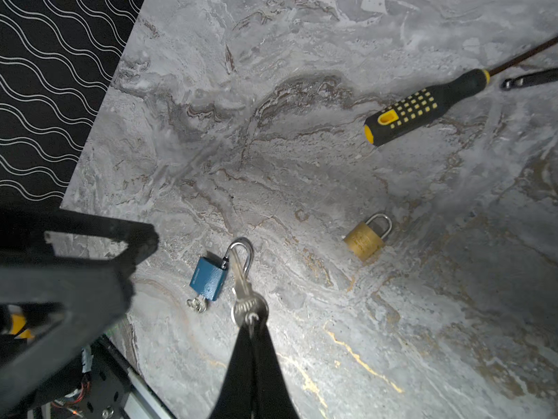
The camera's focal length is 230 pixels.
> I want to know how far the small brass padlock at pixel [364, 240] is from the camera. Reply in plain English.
The depth is 216mm.
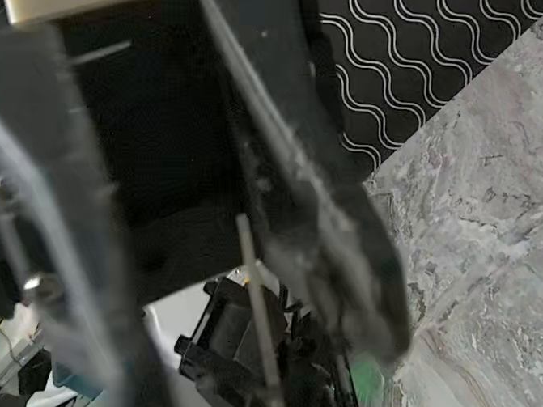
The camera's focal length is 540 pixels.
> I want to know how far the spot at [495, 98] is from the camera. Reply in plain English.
The depth is 586mm.
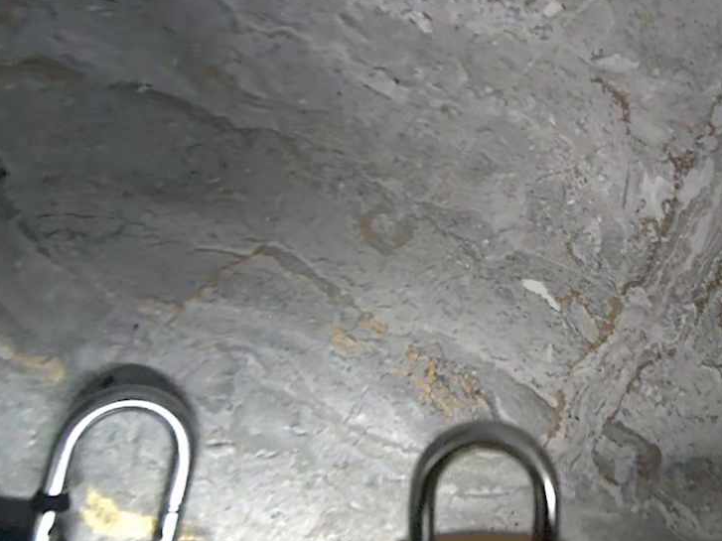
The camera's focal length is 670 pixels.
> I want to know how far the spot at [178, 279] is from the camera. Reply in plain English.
The depth is 177mm.
